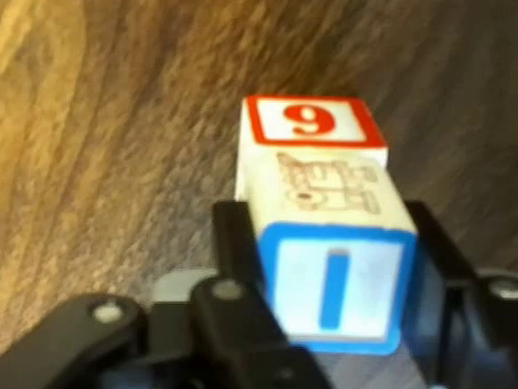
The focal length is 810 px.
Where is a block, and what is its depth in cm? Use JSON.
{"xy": [333, 223], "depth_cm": 14.6}
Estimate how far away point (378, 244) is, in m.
0.147
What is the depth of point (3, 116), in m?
0.204
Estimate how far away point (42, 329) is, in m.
0.116
